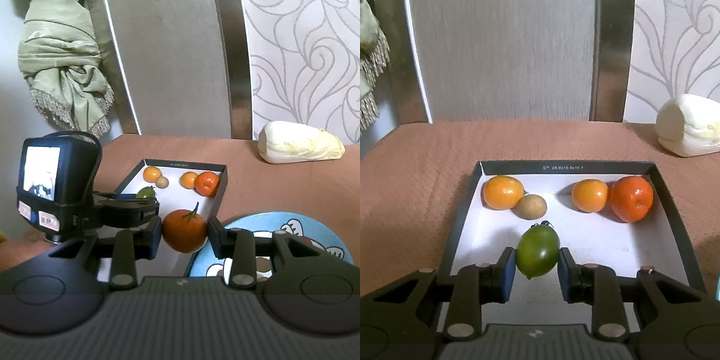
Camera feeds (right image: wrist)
How far off is the black-rimmed white box located at (463, 212) from whoever took this picture? Use a full sentence.
Along the camera's viewing axis, the black-rimmed white box located at (463, 212) is 20.0 cm out.
How broad is the small brown fruit located at (531, 206)? Use a full sentence.
The width of the small brown fruit located at (531, 206) is 2.5 cm.
Estimate the true distance between the green tomato located at (538, 251) and the white cabbage located at (704, 126). Use a full sentence.
The straight-line distance between the green tomato located at (538, 251) and the white cabbage located at (704, 126) is 26.5 cm.
For this photo, is the red-orange tangerine located at (633, 198) or the white cabbage located at (704, 126) closer to the camera? Use a full sentence.
From the camera's viewpoint, the closer of the red-orange tangerine located at (633, 198) and the white cabbage located at (704, 126) is the red-orange tangerine.
the depth at the green tomato located at (538, 251)? Use a full sentence.
The green tomato located at (538, 251) lies at roughly 14.4 cm from the camera.
